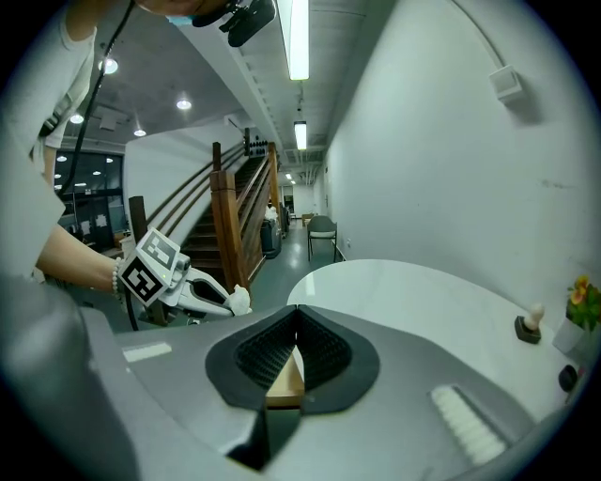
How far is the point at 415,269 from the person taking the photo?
40.9 centimetres

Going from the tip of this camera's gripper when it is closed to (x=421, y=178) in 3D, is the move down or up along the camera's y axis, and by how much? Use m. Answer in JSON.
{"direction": "up", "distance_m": 0.335}

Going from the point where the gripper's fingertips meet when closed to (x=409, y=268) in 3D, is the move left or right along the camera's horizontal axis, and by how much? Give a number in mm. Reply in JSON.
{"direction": "right", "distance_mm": 398}

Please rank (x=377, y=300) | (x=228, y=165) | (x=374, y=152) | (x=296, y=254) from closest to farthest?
(x=377, y=300) < (x=374, y=152) < (x=296, y=254) < (x=228, y=165)

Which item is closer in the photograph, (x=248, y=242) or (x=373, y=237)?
(x=373, y=237)

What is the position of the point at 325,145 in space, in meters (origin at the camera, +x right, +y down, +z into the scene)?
(0.593, -2.093, 2.863)

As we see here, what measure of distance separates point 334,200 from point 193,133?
2972mm

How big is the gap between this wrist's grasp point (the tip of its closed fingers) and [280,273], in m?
1.910

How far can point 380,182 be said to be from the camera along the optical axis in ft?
3.018

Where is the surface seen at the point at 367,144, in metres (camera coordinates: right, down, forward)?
(0.582, -0.794, 1.014)

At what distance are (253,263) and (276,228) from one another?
849 millimetres

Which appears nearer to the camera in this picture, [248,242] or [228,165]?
[248,242]

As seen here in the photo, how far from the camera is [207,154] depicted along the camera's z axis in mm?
2381

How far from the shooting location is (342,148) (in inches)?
69.07

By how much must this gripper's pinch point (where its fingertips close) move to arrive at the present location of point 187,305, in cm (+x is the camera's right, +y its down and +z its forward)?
(-15.8, 4.8, 5.9)

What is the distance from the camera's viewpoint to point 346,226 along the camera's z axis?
1897 millimetres

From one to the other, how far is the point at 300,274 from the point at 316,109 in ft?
8.343

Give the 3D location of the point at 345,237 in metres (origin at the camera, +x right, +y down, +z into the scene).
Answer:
(0.665, -0.002, 2.000)

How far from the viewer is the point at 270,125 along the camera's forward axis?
1.934 meters

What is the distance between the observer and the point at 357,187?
1.401 meters

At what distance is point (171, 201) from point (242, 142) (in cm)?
326.4

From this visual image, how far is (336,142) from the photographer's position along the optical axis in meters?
1.994

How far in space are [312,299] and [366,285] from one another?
0.166 metres

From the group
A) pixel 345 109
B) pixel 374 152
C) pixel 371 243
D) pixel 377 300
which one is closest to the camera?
pixel 377 300

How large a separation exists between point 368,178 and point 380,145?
327 millimetres

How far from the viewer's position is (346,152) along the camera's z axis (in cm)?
157.7

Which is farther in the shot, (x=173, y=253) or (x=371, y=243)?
(x=371, y=243)
